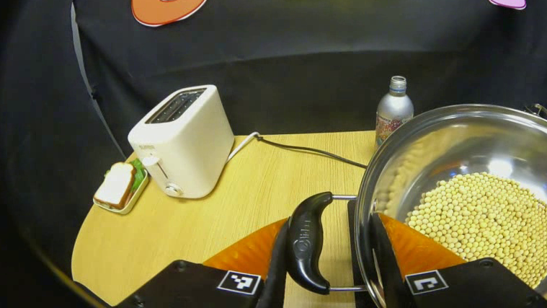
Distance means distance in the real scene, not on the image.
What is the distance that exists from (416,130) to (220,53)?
0.522 m

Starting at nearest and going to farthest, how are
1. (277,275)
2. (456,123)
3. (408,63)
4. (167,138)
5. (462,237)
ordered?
(277,275) → (462,237) → (456,123) → (167,138) → (408,63)

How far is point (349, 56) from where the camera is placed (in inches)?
18.93

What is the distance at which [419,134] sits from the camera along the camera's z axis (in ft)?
0.555

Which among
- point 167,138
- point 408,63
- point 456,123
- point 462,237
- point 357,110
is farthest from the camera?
point 357,110

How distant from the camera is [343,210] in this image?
0.331 metres

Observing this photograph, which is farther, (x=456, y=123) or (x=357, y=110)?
(x=357, y=110)

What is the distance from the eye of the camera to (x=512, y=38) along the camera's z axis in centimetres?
28.8

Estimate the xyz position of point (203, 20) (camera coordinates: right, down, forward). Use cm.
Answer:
(-20.6, -36.3, 47.9)

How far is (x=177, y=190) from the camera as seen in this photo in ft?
1.284

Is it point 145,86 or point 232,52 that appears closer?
point 232,52

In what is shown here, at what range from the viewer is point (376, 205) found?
15.2 centimetres

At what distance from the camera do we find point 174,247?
334 mm

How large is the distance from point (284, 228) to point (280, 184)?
0.901 ft

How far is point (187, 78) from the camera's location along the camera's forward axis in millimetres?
582

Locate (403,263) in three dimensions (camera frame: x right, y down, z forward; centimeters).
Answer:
(5.3, 6.0, 8.2)

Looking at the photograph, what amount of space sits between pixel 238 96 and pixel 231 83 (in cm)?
4.4

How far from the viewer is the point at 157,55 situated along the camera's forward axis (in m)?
0.544

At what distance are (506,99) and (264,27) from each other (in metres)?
0.747

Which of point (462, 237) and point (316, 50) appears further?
point (316, 50)

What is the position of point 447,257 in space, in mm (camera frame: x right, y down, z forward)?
(75, 61, 76)

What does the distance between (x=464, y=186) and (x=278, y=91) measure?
0.494 meters

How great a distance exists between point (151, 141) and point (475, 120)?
427 millimetres
